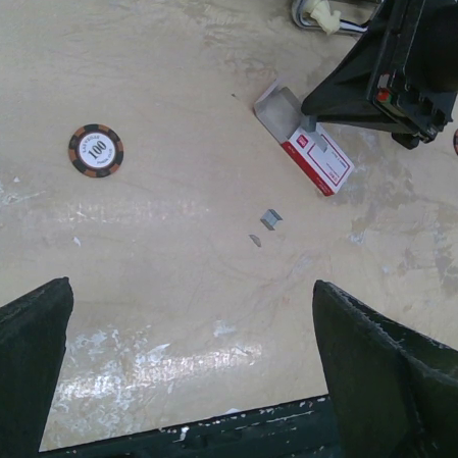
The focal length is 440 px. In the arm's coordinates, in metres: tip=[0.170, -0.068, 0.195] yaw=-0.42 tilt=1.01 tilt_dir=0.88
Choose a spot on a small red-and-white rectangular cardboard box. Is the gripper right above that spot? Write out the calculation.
Small red-and-white rectangular cardboard box: pixel (312, 149)
Where the gripper would land: (98, 276)
Error right in the image ≈ 0.179 m
Error up in the image ≈ 0.113 m
Image right, in the arm's axes = (cos(yaw), sin(yaw)) = (cos(-0.42), sin(-0.42)) = (0.913, -0.408)
Image up, in the arm's axes = (-sin(yaw), cos(yaw)) = (0.408, 0.913)
Move = error right * image right + error up * image up = 0.179 * (0.913, -0.408) + 0.113 * (0.408, 0.913) = (0.210, 0.030) m
New position = tip + move = (0.170, -0.068) + (0.210, 0.030) = (0.380, -0.038) m
Length of the move = sqrt(0.210^2 + 0.030^2) = 0.212 m
Lined up (within 0.02 m)? 0.212 >= 0.02, so no
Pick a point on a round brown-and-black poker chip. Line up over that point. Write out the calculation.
Round brown-and-black poker chip: pixel (96, 151)
Where the gripper would land: (98, 276)
Error right in the image ≈ -0.007 m
Error up in the image ≈ 0.091 m
Image right, in the arm's axes = (cos(yaw), sin(yaw)) = (cos(-0.42), sin(-0.42)) = (0.913, -0.408)
Image up, in the arm's axes = (-sin(yaw), cos(yaw)) = (0.408, 0.913)
Move = error right * image right + error up * image up = -0.007 * (0.913, -0.408) + 0.091 * (0.408, 0.913) = (0.031, 0.086) m
New position = tip + move = (0.170, -0.068) + (0.031, 0.086) = (0.201, 0.018) m
Length of the move = sqrt(0.031^2 + 0.086^2) = 0.091 m
Lined up already (within 0.02 m)? 0.091 >= 0.02, so no
